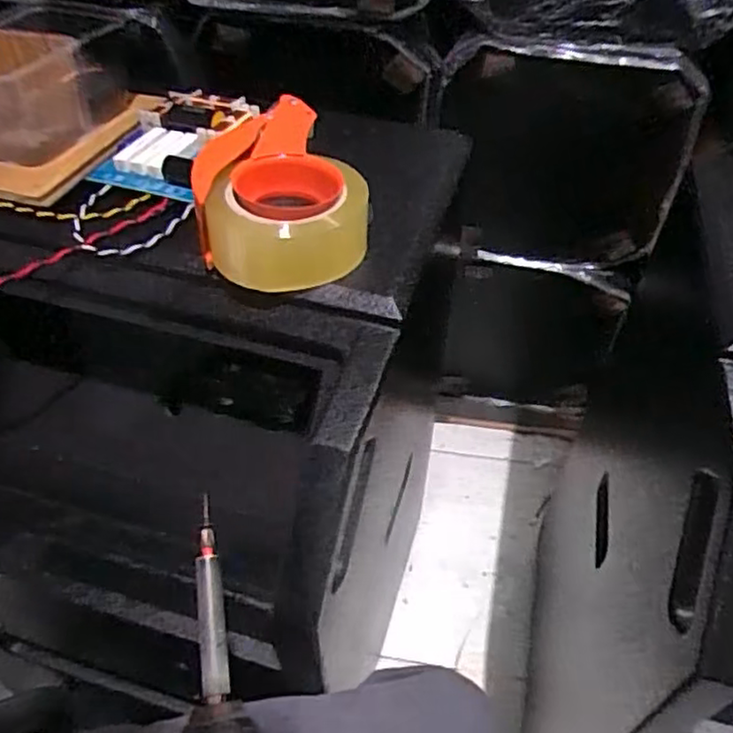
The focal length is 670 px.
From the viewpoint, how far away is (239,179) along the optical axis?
0.503 metres

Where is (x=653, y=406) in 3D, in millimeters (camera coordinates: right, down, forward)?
(526, 72, 1215)

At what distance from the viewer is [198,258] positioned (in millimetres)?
513

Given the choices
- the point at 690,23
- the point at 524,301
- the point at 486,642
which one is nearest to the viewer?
the point at 690,23

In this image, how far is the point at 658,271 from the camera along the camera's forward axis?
1072mm

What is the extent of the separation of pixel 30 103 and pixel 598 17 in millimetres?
657

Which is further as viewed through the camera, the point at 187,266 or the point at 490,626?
the point at 490,626

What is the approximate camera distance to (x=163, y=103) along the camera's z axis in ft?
2.022

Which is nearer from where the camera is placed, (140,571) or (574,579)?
(140,571)

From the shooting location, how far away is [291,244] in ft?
1.554

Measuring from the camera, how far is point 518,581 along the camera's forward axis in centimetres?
112.8

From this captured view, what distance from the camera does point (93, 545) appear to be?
53.6 cm

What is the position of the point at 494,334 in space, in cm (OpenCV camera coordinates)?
(23.7, -6.0, 122.4)

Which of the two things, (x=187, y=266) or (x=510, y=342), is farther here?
(x=510, y=342)

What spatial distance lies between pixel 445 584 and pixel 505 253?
0.550m

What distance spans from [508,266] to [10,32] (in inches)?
30.70

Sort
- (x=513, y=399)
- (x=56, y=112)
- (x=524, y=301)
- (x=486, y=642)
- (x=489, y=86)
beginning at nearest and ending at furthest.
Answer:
(x=56, y=112)
(x=489, y=86)
(x=486, y=642)
(x=524, y=301)
(x=513, y=399)

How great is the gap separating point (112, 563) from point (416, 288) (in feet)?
2.487

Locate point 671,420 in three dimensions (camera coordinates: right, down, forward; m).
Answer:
(0.549, 0.096, 1.197)

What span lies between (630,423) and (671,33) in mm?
672

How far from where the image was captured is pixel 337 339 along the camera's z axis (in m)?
0.494

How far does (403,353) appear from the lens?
49.86 inches

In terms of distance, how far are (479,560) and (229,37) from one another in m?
0.880
